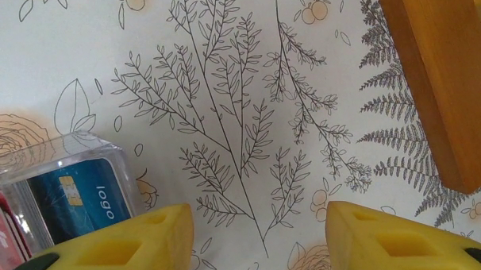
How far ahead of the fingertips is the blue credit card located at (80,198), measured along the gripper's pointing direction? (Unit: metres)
0.009 m
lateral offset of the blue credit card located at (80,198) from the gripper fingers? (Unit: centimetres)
left: 5.9 cm
